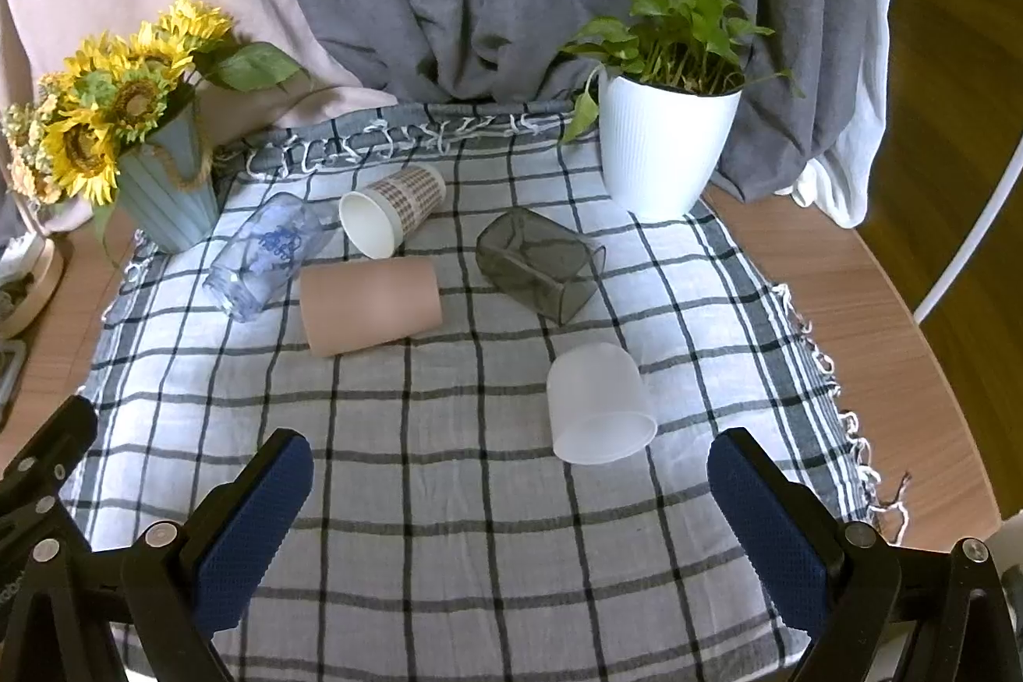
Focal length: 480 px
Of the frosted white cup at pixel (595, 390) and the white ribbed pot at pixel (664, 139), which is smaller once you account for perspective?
the frosted white cup
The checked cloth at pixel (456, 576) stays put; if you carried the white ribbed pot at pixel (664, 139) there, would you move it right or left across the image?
left
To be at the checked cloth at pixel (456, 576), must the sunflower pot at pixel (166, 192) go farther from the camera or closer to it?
closer
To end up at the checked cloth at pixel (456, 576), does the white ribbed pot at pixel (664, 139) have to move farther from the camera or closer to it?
closer
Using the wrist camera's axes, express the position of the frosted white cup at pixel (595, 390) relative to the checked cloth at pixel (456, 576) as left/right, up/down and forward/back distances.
right 8.7cm, up 12.1cm and forward 2.3cm
